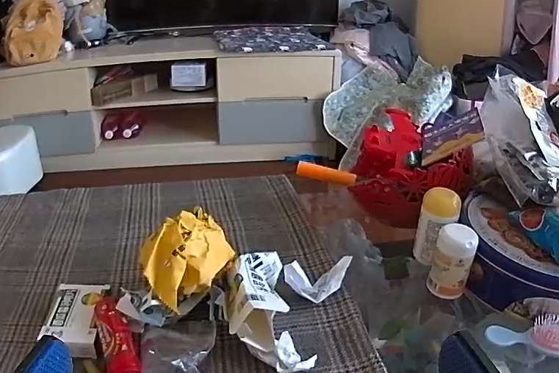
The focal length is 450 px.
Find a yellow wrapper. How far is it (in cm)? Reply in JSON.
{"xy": [186, 254], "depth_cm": 43.5}
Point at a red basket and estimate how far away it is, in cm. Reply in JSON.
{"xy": [400, 164], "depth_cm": 63.7}
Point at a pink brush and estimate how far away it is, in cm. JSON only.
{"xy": [558, 335], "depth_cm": 42.0}
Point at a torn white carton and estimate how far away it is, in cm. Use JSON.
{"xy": [256, 300], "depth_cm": 39.6}
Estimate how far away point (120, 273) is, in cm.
57.1
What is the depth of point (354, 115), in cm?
177.1
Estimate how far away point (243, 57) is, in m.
1.64
